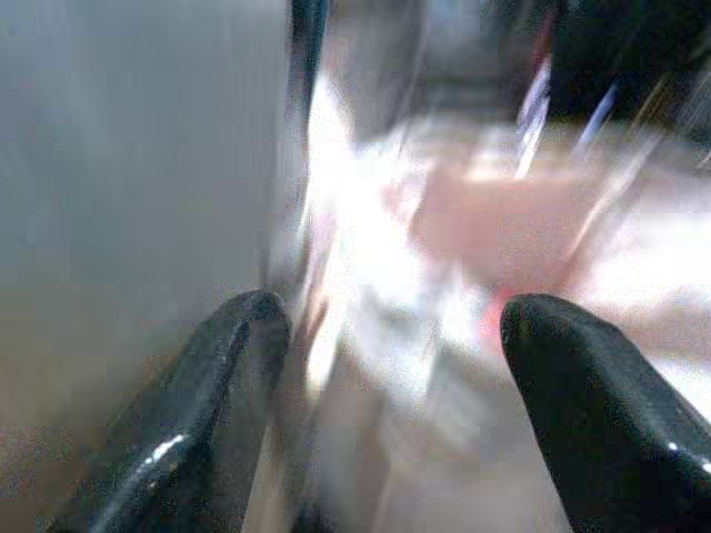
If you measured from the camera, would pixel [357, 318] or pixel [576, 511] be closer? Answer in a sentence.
Pixel [576, 511] sits closer.
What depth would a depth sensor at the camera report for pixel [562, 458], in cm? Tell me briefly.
7.8cm.
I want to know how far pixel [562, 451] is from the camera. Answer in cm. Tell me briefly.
7.8cm, roughly.
